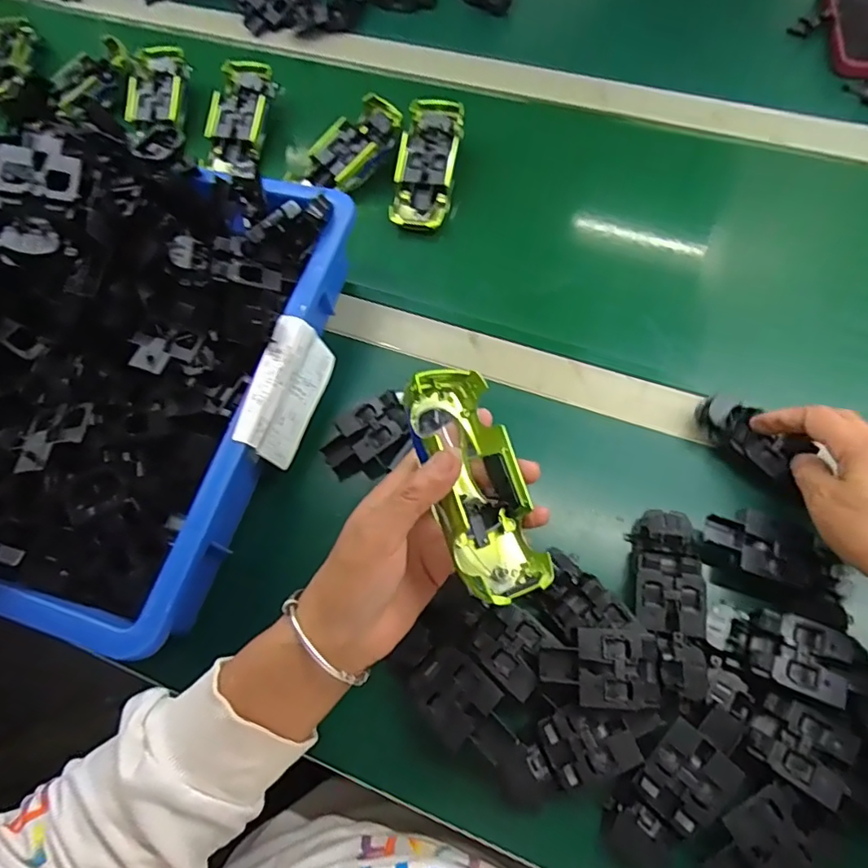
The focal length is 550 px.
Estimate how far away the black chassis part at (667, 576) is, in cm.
36.7
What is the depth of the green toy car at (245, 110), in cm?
58.7
